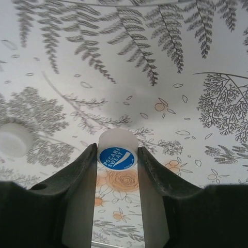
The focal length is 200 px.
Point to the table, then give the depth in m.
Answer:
(222, 46), 0.129 m

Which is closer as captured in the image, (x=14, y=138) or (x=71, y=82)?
(x=71, y=82)

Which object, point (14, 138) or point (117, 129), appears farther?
point (14, 138)

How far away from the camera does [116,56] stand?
0.139 metres

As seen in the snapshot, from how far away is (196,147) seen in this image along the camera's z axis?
0.582ft

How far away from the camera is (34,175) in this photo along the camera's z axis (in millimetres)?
223

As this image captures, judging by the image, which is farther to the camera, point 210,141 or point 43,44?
point 210,141

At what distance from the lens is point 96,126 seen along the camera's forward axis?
17.5cm

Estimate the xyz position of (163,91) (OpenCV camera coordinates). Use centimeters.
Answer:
(2.9, -2.4, 15.0)

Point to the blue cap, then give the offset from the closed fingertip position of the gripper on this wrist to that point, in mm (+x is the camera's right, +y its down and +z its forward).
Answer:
[117, 156], offset (0, 3, -14)

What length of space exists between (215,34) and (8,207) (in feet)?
0.451

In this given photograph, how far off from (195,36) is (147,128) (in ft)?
0.253

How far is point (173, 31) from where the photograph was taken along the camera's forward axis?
0.126m

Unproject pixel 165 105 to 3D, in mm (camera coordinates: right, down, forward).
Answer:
(32, -14, 156)

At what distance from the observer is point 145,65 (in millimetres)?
140

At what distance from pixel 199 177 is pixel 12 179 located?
20.5 cm

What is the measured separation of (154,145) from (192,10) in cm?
10.7

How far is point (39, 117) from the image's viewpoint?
0.175m

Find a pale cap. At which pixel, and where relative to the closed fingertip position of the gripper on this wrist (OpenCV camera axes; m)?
(13, 140), offset (-0.093, -0.004, 0.028)

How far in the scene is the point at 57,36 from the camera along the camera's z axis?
13.5 centimetres
